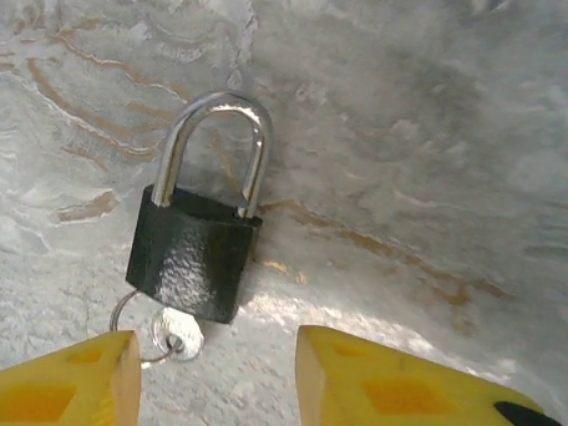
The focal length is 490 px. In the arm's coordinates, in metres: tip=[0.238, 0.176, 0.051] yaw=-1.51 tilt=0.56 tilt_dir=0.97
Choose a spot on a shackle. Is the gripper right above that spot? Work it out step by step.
Shackle: at (212, 150)
Spot straight below the gripper: (281, 289)
Offset right in the picture ≈ -0.019 m
Offset up in the picture ≈ 0.036 m
Picture right, in the arm's axes = (cos(yaw), sin(yaw)) = (cos(-1.51), sin(-1.51)) = (0.061, -0.998)
Picture up, in the arm's axes = (-sin(yaw), cos(yaw)) = (0.998, 0.061)
Move = offset right * picture right + offset up * picture up = -0.019 * (0.061, -0.998) + 0.036 * (0.998, 0.061) = (0.035, 0.021) m
Target = tip + move = (0.238, 0.176) + (0.035, 0.021) = (0.273, 0.197) m
Distance to move = sqrt(0.035^2 + 0.021^2) = 0.041 m
Lined up (within 0.02 m)? 0.041 >= 0.02, so no
